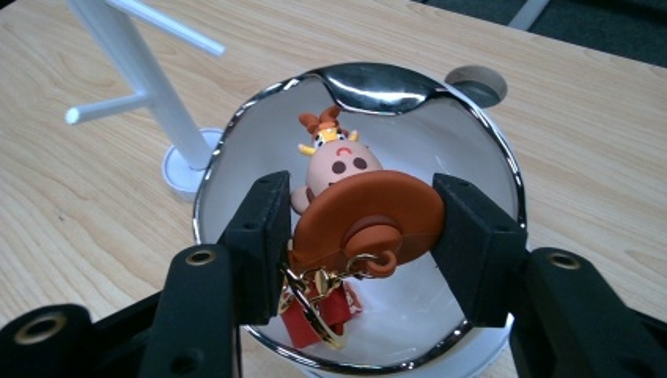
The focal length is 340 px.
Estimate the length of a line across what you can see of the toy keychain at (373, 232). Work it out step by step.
Actual span: about 3.9 cm
Edges: (297, 224), (437, 239)
Span in the image = sqrt((437 - 297)^2 + (239 - 224)^2) = 141 px
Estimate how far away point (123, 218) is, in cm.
24.9
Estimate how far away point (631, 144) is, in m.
0.239
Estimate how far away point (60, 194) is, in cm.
26.6
